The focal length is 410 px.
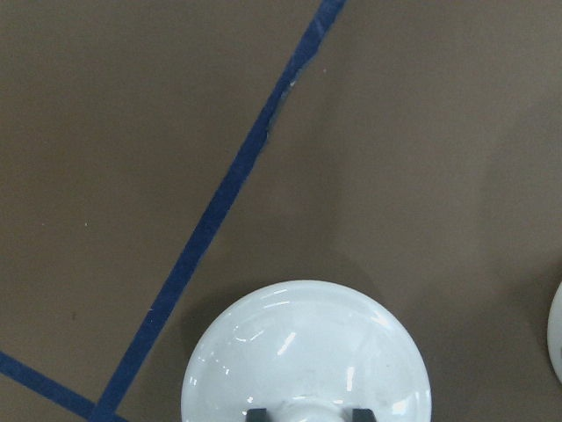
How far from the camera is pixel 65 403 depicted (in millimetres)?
203

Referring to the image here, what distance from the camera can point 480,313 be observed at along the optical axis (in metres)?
0.194

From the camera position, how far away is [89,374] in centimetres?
20.1

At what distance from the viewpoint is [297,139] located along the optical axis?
0.621 ft

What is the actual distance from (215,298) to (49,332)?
8.4 centimetres

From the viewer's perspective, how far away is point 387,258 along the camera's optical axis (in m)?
0.193

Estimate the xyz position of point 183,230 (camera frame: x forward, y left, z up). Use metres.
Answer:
(0.194, 0.047, -0.009)

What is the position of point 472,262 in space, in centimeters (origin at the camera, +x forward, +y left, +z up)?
(19.2, -9.1, -2.3)

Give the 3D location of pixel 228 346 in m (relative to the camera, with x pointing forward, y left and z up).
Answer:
(0.179, 0.023, -0.059)

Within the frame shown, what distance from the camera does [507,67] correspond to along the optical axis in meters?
0.185

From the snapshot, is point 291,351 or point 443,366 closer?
point 291,351

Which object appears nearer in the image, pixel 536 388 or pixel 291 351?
pixel 291 351

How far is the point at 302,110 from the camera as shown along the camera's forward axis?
0.188 meters

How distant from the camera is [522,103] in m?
0.186

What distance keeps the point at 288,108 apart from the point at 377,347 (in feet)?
0.372

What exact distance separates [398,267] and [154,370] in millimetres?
129

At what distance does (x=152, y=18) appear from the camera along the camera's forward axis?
0.186 metres

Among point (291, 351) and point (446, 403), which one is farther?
point (446, 403)

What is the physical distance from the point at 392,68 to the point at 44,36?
161 mm

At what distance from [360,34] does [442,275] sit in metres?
0.118

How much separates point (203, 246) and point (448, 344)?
0.126 m
